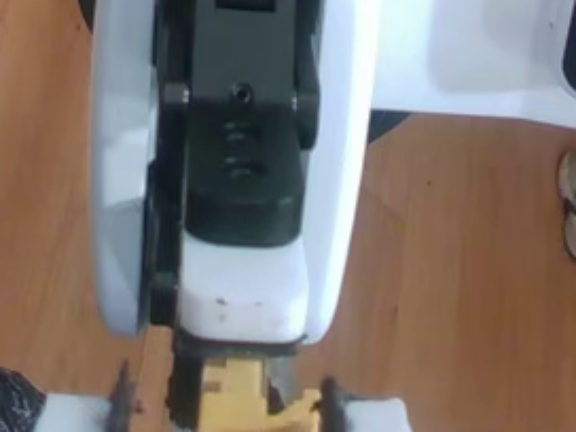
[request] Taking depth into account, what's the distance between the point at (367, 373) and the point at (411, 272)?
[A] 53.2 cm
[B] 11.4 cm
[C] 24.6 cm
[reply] [C] 24.6 cm
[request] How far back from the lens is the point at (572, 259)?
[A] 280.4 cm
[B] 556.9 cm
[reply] [A] 280.4 cm
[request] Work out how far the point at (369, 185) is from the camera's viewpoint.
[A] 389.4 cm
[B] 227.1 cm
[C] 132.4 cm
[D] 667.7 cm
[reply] [B] 227.1 cm
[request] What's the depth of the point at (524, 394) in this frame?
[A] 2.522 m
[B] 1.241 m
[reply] [A] 2.522 m
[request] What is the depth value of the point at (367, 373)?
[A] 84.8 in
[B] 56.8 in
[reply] [A] 84.8 in
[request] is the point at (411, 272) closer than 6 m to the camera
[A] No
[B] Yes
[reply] [B] Yes
